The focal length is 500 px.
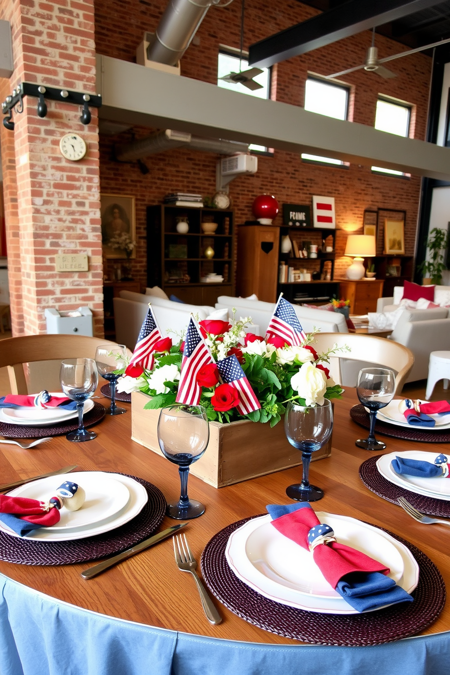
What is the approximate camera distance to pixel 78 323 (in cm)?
394

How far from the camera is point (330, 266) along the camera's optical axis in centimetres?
899

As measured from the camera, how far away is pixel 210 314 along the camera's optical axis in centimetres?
399

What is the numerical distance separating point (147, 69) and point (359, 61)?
19.7ft

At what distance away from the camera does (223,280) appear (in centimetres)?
751

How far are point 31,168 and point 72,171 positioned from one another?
31cm

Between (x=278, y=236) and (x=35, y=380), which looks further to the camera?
(x=278, y=236)

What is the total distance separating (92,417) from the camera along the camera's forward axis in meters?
1.51

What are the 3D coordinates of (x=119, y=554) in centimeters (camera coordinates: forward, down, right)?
(83, 36, -17)

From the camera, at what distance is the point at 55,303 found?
3990 mm

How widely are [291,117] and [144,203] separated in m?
2.50

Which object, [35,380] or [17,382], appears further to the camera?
[35,380]

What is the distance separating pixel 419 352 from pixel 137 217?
4.20m

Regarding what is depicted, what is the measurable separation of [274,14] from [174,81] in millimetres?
4243

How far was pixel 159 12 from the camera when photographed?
6.52 m

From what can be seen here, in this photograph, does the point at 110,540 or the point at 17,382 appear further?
the point at 17,382

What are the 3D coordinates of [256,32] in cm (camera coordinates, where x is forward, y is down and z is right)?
(748, -454, 48)

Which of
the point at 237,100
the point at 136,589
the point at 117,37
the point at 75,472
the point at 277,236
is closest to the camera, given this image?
the point at 136,589

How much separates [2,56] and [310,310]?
309 cm

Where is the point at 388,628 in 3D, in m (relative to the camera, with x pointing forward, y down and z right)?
(0.66, 0.38, 0.22)

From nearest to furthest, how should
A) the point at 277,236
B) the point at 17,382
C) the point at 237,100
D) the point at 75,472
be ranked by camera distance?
the point at 75,472
the point at 17,382
the point at 237,100
the point at 277,236

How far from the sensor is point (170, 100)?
4543 mm

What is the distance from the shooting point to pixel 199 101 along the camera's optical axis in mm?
4734
